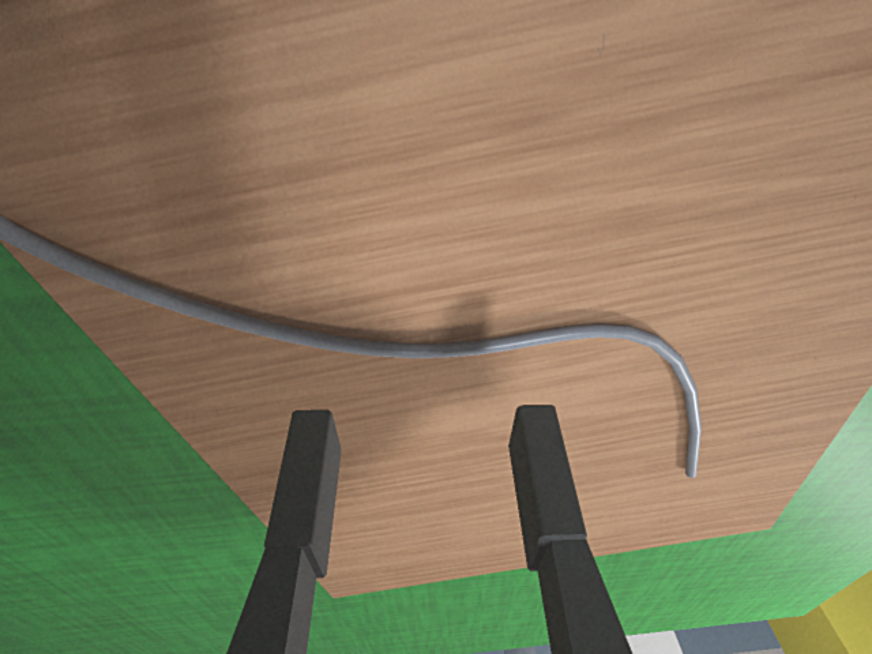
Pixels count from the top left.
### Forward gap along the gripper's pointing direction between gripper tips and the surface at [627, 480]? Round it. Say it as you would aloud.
five centimetres

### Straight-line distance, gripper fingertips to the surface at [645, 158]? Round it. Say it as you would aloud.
ten centimetres

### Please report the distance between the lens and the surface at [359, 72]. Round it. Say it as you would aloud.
eleven centimetres

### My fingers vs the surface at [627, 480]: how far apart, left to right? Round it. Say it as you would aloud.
right by eleven centimetres

